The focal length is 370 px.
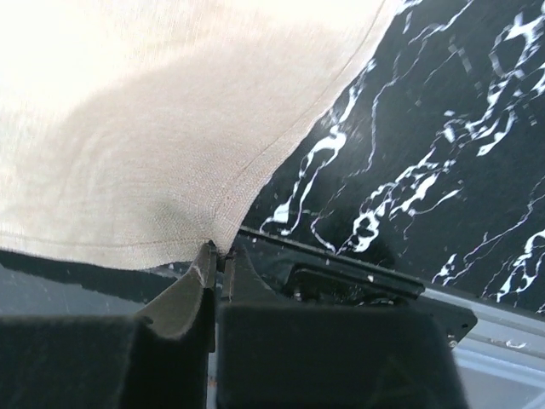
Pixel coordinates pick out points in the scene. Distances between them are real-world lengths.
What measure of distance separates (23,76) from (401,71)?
253 millimetres

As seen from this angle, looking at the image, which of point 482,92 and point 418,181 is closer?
point 482,92

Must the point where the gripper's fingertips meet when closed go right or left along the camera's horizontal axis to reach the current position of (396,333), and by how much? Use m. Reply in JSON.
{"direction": "right", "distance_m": 0.031}

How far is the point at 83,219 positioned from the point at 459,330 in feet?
1.238

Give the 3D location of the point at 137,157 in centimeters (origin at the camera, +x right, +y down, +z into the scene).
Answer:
(-8.4, -2.9, 22.3)

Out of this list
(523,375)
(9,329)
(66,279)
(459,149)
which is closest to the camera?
(9,329)

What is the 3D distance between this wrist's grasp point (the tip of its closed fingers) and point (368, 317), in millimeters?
117

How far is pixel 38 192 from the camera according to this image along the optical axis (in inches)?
9.45

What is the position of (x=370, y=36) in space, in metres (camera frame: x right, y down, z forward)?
(0.062, -0.107, 0.240)

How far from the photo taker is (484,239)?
1.131 feet

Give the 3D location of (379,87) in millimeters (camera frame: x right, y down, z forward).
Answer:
(76, -84, 271)

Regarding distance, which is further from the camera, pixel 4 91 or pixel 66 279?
pixel 66 279

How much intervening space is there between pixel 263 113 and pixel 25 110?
0.155 metres

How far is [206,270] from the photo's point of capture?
0.365ft

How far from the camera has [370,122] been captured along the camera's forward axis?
285mm

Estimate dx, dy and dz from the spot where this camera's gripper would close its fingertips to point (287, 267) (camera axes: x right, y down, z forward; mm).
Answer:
(33, 42, 210)

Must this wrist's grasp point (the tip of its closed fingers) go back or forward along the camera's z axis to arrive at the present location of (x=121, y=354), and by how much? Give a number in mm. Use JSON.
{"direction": "back", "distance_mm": 117}

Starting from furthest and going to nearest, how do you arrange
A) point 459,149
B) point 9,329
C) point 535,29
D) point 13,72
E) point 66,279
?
point 66,279, point 459,149, point 535,29, point 13,72, point 9,329

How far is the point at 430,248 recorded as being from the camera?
0.348m

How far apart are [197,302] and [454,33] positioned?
25.7cm

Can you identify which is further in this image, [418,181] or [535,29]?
[418,181]

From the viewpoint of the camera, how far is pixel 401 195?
0.319 metres

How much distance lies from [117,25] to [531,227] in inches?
14.43

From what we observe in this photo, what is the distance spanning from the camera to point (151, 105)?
0.231m

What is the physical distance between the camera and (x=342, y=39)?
23.7cm

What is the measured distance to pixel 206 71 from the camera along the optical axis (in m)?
0.232

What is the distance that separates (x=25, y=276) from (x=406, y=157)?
0.379 m
